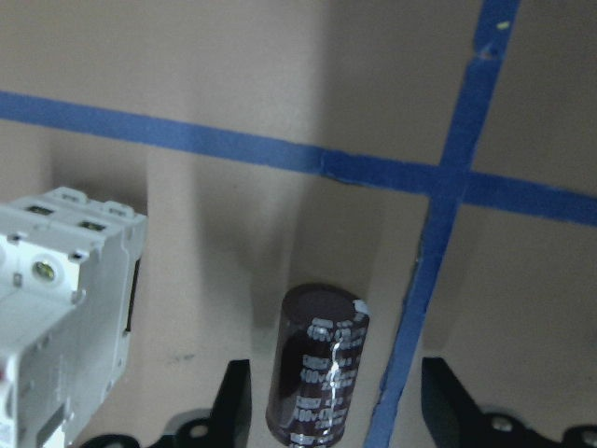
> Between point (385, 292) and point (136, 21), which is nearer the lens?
point (136, 21)
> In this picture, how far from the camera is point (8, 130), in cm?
15.4 cm
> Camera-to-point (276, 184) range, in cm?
14.9 cm
